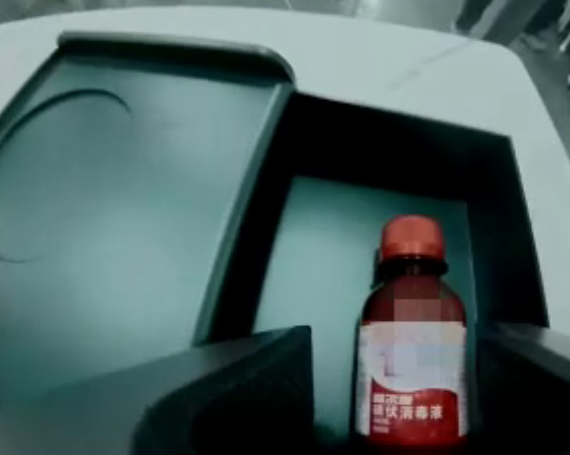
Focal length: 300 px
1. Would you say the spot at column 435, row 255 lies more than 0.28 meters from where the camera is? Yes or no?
no
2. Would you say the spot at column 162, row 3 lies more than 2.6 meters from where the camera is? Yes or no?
no
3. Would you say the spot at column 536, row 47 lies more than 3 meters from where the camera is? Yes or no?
no
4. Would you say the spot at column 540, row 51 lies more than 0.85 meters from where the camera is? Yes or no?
yes
